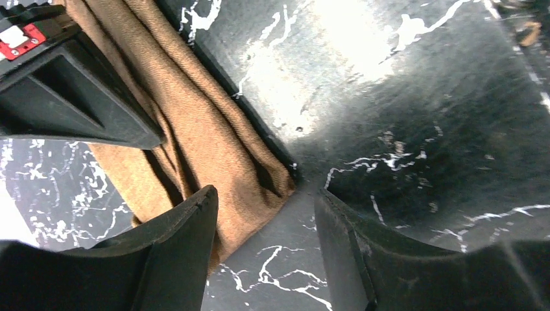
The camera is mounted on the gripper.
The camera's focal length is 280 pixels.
Q: Farther one, pixel column 111, row 143 or pixel column 397, row 83?
A: Pixel column 111, row 143.
Q: Is pixel column 373, row 41 less than 230 mm out from the lens? True or false?
A: True.
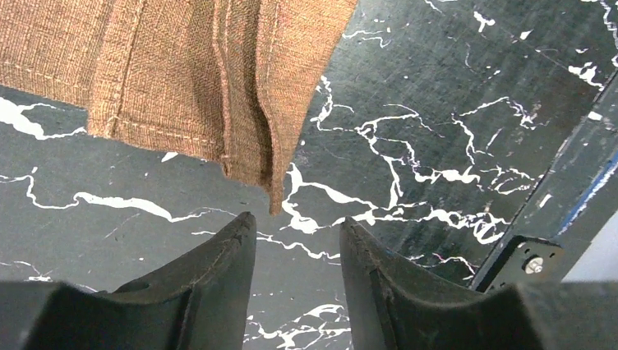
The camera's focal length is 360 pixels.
Q: Farther one, pixel column 388, row 242 or pixel column 460, row 80?
A: Pixel column 388, row 242.
Q: Is pixel column 304, row 203 less than 300 mm out from the lens? True or false?
A: True.
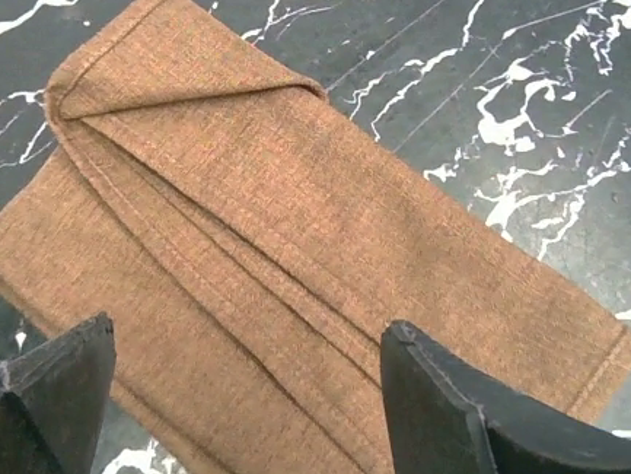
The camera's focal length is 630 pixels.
Q: Farther one, pixel column 405, row 455 or pixel column 400, row 280?
A: Pixel column 400, row 280.
Q: Is pixel column 386, row 293 less than 200 mm out from the lens? True or false?
A: False.
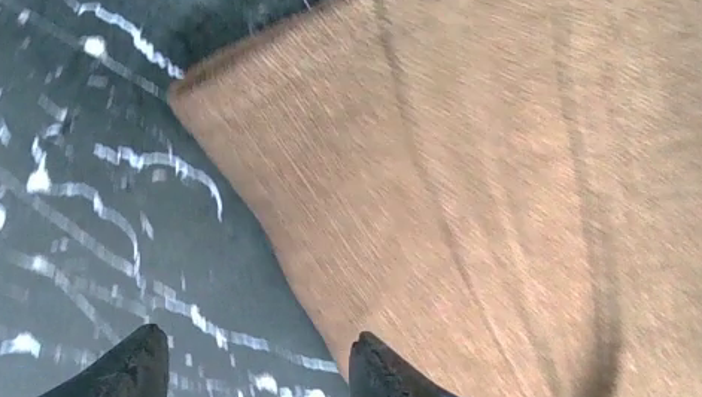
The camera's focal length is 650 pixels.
Q: Farther one, pixel column 462, row 381 or pixel column 686, row 20?
A: Pixel column 462, row 381.
Q: Is pixel column 489, row 197 less than 400 mm out from the lens? True or false?
A: True.
